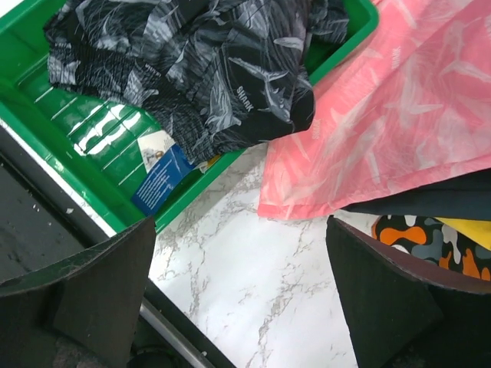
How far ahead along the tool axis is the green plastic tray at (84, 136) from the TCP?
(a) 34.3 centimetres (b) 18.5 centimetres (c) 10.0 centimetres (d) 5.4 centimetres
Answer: (b)
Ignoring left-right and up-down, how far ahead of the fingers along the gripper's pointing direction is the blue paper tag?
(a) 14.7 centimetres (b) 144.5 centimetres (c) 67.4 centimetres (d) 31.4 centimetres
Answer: (a)
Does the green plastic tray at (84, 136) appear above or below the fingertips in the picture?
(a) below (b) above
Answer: (b)
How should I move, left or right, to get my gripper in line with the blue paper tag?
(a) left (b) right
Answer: (a)
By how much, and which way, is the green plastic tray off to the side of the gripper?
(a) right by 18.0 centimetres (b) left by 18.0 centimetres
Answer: (b)
